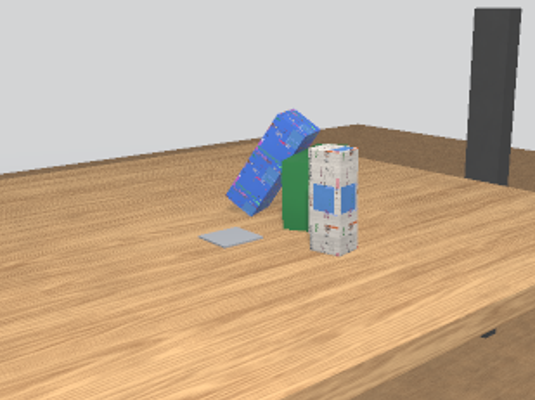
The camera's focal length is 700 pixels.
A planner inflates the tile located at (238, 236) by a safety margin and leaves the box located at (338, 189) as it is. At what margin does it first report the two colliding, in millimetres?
68
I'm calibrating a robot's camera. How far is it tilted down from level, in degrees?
14
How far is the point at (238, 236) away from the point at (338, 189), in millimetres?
147
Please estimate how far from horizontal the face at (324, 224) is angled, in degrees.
90
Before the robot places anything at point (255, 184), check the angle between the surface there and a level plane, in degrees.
90
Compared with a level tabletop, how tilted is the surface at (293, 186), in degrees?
90
